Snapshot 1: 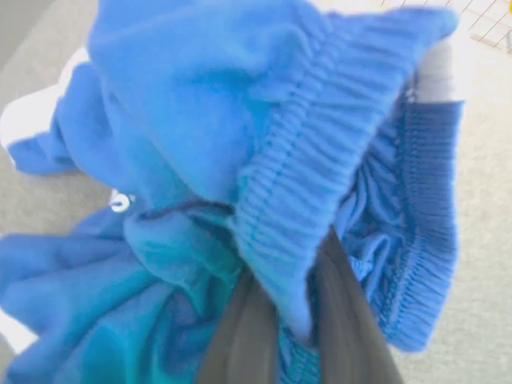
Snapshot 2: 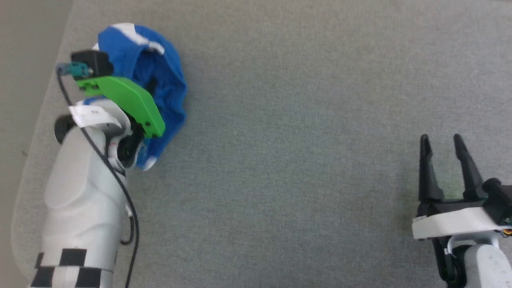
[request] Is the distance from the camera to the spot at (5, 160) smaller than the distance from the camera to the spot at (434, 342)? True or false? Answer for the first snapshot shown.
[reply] False
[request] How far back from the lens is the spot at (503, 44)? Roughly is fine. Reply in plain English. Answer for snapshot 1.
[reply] Measured from the camera, the spot at (503, 44) is 550 millimetres away.
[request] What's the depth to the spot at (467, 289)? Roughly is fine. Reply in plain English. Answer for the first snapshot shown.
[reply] Seen from the camera, the spot at (467, 289) lies at a depth of 137 millimetres.
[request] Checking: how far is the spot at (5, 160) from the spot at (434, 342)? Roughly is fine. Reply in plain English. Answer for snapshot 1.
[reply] The actual distance between the spot at (5, 160) and the spot at (434, 342) is close to 270 millimetres.
